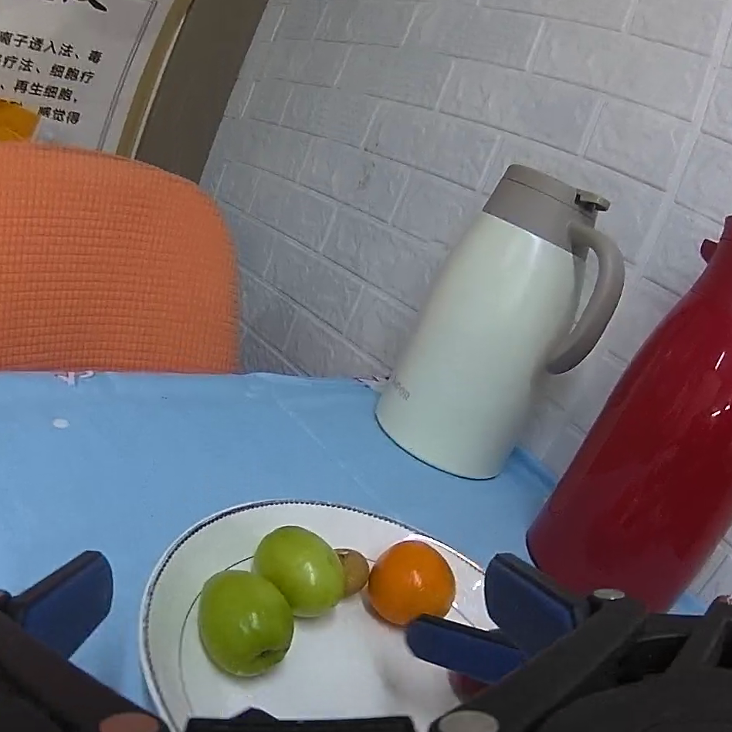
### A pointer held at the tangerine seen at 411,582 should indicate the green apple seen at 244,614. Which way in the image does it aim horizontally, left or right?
left

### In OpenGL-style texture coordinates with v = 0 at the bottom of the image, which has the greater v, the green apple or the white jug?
the white jug

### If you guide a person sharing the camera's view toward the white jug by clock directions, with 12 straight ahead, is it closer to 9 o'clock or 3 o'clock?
3 o'clock

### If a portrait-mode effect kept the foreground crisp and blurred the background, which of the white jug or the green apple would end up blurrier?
the white jug

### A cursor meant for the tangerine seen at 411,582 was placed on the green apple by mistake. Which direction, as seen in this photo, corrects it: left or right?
right

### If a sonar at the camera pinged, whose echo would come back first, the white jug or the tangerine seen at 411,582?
the tangerine

